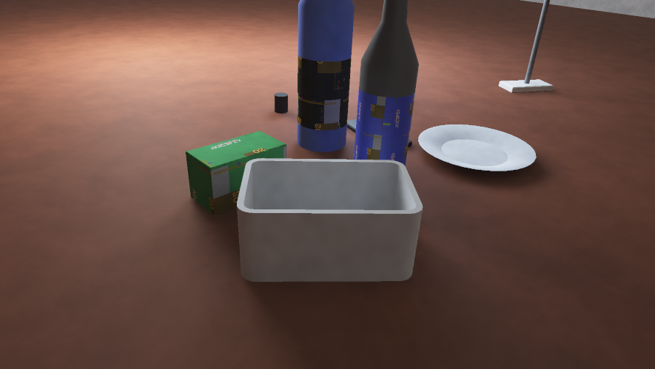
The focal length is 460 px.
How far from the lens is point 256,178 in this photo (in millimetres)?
570

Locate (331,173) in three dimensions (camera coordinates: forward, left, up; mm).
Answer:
(575, -5, 14)

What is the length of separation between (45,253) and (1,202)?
156 millimetres

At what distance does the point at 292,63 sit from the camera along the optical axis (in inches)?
52.17

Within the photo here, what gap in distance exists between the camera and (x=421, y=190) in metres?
0.693

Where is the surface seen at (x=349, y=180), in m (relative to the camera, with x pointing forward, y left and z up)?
(0.581, -0.028, 0.005)

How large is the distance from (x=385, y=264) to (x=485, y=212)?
0.723 feet

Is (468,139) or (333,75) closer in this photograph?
(333,75)

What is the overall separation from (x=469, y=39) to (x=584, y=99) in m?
0.694

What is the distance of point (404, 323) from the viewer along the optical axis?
455 millimetres

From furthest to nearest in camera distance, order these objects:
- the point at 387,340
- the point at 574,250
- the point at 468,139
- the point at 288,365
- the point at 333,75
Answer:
the point at 468,139, the point at 333,75, the point at 574,250, the point at 387,340, the point at 288,365

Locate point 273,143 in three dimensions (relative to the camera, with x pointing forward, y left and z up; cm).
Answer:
(64.7, 7.6, 5.7)

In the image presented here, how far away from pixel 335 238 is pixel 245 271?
4.17 inches

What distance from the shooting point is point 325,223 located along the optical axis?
0.468m

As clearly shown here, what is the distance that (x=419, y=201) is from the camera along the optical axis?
49.0 cm

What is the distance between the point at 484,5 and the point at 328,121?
7.436 ft

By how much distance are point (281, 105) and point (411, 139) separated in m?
0.275

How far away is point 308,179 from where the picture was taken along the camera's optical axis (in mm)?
577

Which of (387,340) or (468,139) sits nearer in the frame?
(387,340)

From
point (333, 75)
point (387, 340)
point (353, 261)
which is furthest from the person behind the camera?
point (333, 75)

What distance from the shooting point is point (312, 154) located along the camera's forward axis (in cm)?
78.9

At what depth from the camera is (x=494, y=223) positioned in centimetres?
62.1
